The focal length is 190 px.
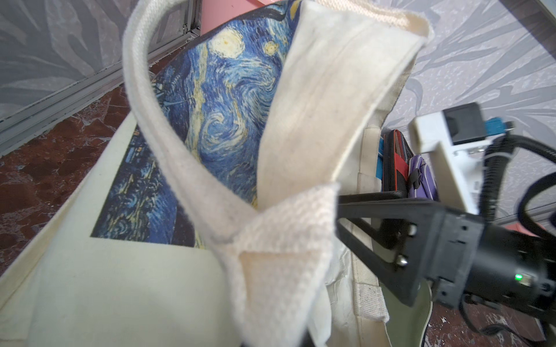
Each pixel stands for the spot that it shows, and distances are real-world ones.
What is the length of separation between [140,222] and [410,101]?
2.116ft

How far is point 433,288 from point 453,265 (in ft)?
0.06

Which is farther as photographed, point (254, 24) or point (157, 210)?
point (254, 24)

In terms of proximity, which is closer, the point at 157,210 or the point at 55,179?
the point at 157,210

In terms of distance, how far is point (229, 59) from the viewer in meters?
0.14

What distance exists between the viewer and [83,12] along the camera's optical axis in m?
0.29

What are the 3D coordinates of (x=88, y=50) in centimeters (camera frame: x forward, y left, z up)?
(32.6, 31.7, 19.3)

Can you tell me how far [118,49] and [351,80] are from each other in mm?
491

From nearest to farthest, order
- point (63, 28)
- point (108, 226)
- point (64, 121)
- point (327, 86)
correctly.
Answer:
point (327, 86), point (108, 226), point (64, 121), point (63, 28)

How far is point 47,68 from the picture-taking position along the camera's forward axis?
285 millimetres

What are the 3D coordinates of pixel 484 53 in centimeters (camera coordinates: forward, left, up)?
(42.6, -45.7, 24.5)

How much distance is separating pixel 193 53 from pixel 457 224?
0.20m

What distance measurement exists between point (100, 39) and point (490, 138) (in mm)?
545

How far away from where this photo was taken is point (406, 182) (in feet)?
1.50

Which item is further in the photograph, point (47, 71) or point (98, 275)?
point (47, 71)

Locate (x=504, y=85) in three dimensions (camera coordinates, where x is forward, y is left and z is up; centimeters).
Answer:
(45.6, -53.5, 19.3)

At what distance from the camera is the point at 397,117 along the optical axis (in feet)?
1.87

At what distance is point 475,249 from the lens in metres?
0.12

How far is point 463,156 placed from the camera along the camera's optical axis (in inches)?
6.28

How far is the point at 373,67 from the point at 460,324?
565mm

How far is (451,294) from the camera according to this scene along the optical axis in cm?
12.3

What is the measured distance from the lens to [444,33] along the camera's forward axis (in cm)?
41.9

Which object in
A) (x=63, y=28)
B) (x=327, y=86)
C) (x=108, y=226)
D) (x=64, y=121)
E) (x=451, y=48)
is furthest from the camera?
(x=451, y=48)
